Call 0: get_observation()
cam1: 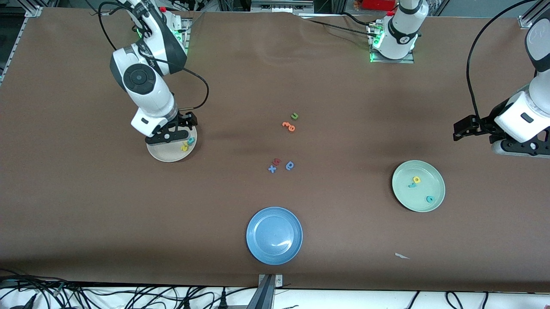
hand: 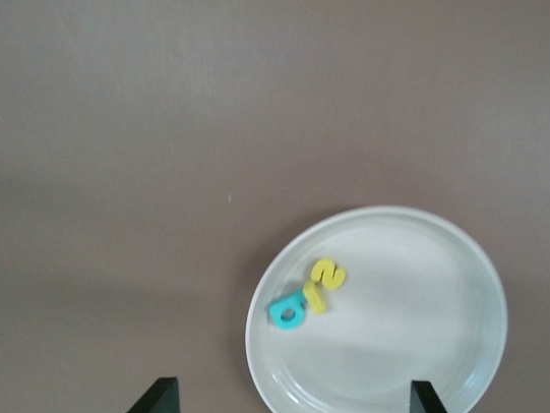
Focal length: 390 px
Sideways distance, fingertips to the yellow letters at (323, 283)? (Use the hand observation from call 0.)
Right by 1.2 centimeters.

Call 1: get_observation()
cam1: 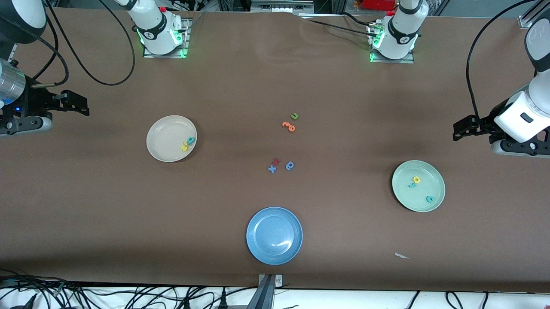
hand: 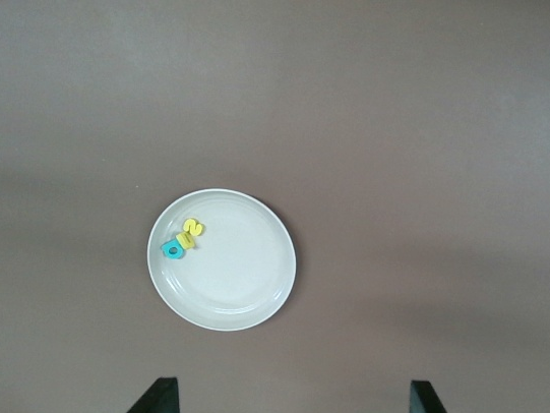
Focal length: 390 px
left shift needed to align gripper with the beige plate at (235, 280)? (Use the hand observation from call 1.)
Yes.

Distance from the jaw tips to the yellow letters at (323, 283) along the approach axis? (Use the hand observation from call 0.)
13.7 centimeters.

